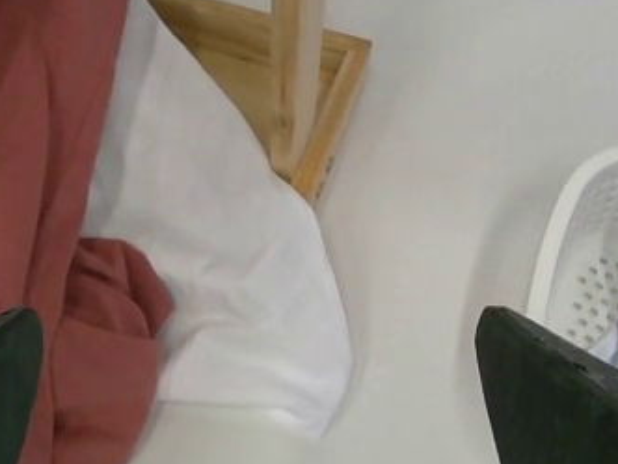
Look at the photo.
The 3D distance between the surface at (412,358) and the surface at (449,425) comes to 50 millimetres.
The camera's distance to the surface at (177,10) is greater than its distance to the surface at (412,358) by 80 millimetres.
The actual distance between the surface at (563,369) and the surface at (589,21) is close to 628 millimetres.
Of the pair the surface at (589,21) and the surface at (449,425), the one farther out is the surface at (589,21).
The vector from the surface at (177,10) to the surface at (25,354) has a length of 493 millimetres.
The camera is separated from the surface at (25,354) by 136 millimetres.
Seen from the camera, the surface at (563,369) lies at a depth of 110 millimetres.
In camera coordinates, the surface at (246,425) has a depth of 475 millimetres.
